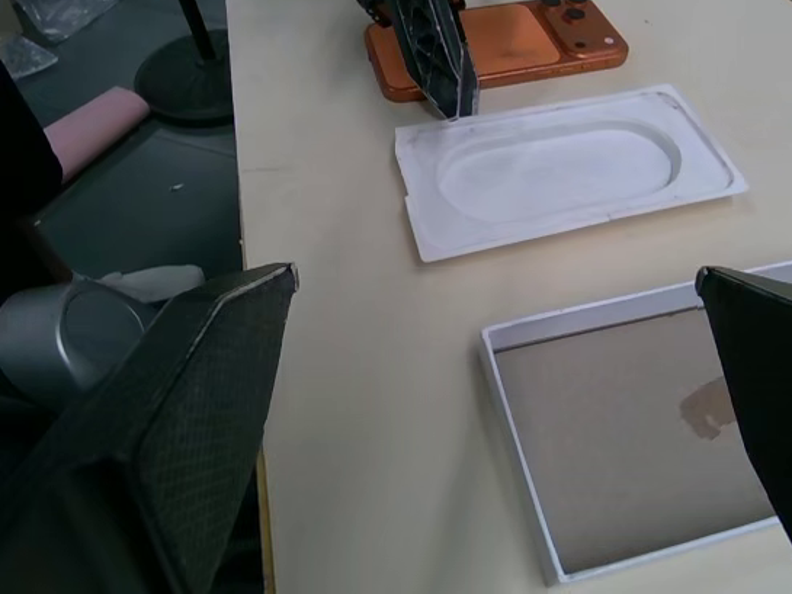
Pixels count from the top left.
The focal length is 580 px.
Input: If fog creeps into the image from the top edge, which of the phone or the lid is swallowed first?
(A) the lid (B) the phone
Output: (B) the phone
Input: Suppose the planner mirrors the frame horizontally. Which side, left or right, holds the phone?
(A) right (B) left
Output: (B) left
Input: When adding a border on one side to centre the phone, which side is left without a border, right or left?
(A) left (B) right
Output: (A) left
